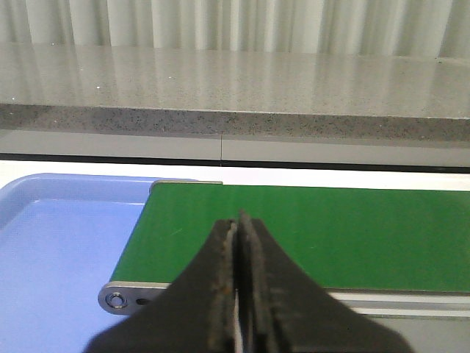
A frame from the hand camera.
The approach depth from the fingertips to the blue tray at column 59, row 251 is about 233 mm.
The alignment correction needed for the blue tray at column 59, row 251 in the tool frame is 181 mm to the left and 151 mm down.
